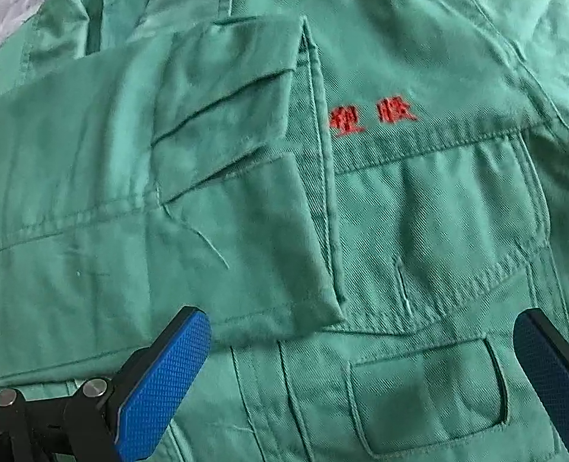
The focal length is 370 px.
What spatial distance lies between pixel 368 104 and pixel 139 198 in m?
0.12

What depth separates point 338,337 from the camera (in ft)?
0.48

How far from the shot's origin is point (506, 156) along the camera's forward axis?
5.46 inches

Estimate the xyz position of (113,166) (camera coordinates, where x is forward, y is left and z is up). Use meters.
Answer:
(0.177, 0.093, 0.032)

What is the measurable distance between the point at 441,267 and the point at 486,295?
0.078 feet

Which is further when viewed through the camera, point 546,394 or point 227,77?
point 227,77

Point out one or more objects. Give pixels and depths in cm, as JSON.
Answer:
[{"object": "green work jacket", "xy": [416, 214], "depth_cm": 14.7}]

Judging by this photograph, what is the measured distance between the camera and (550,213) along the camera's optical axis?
0.437 feet

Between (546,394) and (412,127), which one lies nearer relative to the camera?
(546,394)

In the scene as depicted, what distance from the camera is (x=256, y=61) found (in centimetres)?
17.1

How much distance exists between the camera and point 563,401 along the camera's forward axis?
62 mm

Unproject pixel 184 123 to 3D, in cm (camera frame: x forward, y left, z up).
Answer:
(17.8, 5.3, 5.4)

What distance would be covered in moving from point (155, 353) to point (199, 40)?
166mm

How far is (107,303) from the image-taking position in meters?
0.17

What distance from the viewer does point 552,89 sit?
136 millimetres

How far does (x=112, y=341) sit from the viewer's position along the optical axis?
16.3 centimetres

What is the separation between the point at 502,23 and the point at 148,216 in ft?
0.70
